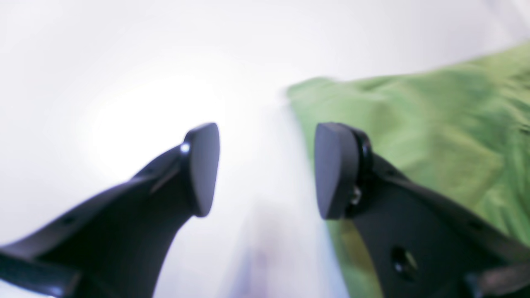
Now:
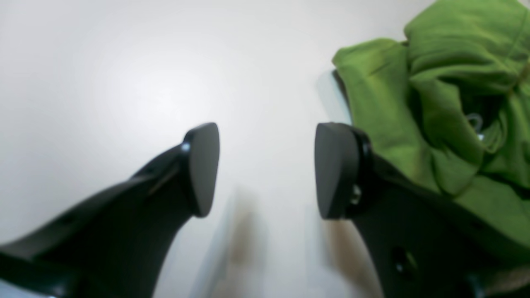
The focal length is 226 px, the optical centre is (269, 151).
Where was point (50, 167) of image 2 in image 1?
out of view
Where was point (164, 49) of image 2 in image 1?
[74, 150]
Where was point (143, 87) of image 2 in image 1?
[55, 196]
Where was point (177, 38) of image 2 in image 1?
[87, 134]
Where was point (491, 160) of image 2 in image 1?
hidden
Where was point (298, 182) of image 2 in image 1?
[233, 262]
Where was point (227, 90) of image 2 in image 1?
hidden
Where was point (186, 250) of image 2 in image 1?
out of view
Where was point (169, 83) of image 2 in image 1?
[83, 186]
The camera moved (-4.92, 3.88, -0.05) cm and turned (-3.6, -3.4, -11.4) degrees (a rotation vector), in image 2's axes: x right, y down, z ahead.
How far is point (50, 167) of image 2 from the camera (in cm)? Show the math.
In image 1: out of view, so can't triangulate
Depth ≈ 14.3 cm
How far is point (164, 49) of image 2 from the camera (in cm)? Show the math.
In image 1: (74, 150)
Lens distortion: small
With the camera's turn undone = (74, 150) rotated by (3.6, 3.4, 11.4) degrees = (100, 100)
Parallax in x = 100 − 164 = -64 px
Pixels from centre = 100 − 269 = -169 px
Depth = (focal length × move right − pixels from centre × move ahead) / parallax = (226 × (-4.92) − (-169) × (-0.05)) / (-64) = (-1111.92 − 8.45) / (-64) = -1120.37 / (-64) = 17.5 cm
